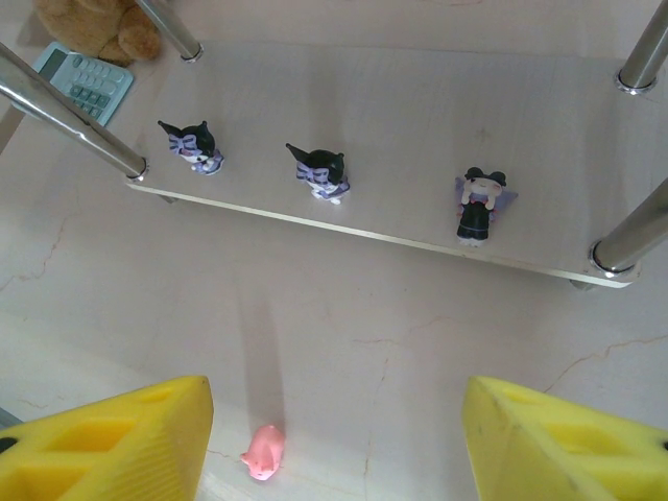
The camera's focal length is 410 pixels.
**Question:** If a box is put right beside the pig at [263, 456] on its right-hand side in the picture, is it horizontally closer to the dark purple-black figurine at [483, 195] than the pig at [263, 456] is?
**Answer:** yes

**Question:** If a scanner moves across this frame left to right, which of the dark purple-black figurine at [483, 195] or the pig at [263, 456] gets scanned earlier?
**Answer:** the pig

